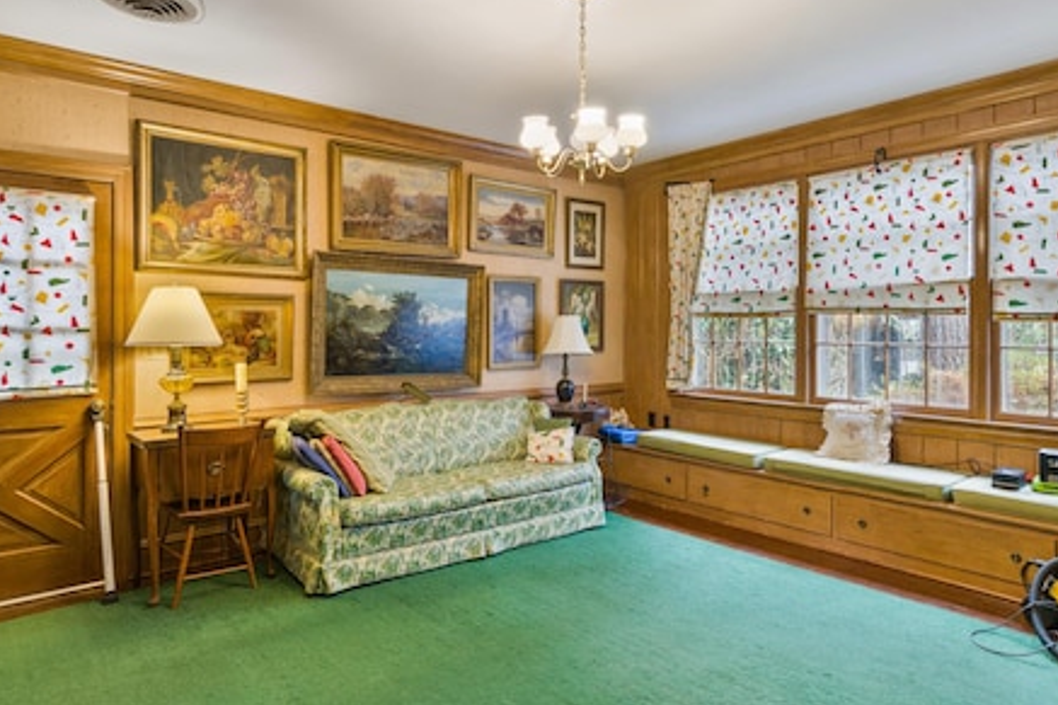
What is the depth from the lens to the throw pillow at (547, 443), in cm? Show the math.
Edge pixels: (526, 445), (574, 445)
Physical size parallel to the image plane ≈ 33.5 cm
Size in pixels = 574 − 526 = 48 px
Focal length ≈ 710 px
Distance = focal length × physical size ÷ size in pixels = 710 × 33.5 ÷ 48 = 495.5 cm
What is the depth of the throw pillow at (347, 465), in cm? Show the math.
Edge pixels: (327, 434), (365, 495)
Physical size parallel to the image plane ≈ 40.1 cm
Size in pixels = √((365 − 327)² + (495 − 434)²) = 72 px
Distance = focal length × physical size ÷ size in pixels = 710 × 40.1 ÷ 72 = 395.4 cm
